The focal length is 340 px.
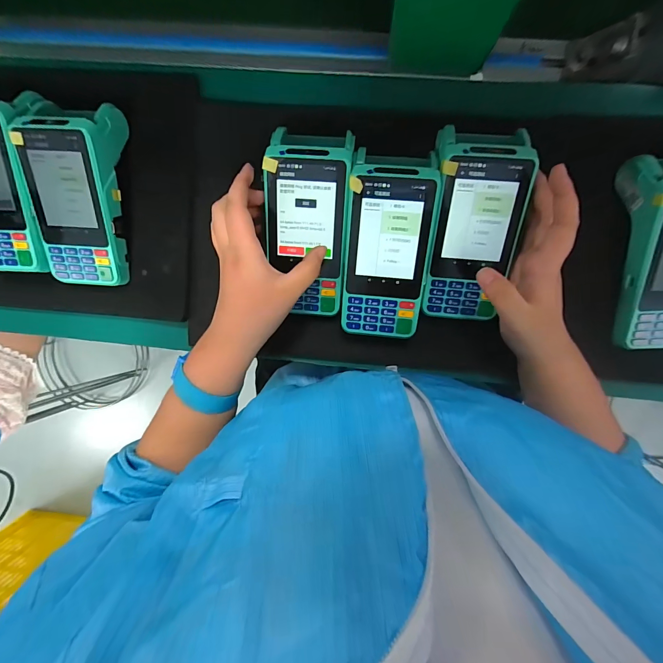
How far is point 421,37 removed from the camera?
32.3cm

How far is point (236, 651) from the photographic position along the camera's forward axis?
5.12 inches

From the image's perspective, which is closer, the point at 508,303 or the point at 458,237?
the point at 508,303

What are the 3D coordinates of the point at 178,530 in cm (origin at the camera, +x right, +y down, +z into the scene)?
(-8.2, 10.6, 17.9)

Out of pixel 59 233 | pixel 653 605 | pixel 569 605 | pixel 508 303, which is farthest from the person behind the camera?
pixel 59 233

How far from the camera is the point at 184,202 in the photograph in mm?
350

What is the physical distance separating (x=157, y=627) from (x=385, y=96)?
0.446m

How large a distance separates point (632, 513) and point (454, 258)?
214 mm

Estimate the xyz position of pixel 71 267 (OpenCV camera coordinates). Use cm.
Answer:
(-26.6, -6.5, 34.4)

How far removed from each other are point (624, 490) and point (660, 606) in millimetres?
64

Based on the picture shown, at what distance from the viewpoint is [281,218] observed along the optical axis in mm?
305

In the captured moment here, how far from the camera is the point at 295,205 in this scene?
30.0 cm

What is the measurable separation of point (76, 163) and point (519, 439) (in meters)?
0.425

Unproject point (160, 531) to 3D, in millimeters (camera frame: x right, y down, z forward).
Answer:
(-91, 106, 178)

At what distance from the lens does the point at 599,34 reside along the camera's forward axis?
1.013 feet

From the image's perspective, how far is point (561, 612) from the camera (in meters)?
0.135

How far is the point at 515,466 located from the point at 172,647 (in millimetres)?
193

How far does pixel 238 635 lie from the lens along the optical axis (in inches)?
5.27

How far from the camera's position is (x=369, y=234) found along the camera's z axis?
0.973ft

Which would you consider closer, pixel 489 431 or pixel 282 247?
pixel 489 431

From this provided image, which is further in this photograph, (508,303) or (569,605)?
(508,303)

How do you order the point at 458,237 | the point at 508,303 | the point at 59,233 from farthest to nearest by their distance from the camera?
the point at 59,233 → the point at 458,237 → the point at 508,303

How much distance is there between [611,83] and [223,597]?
0.506 m
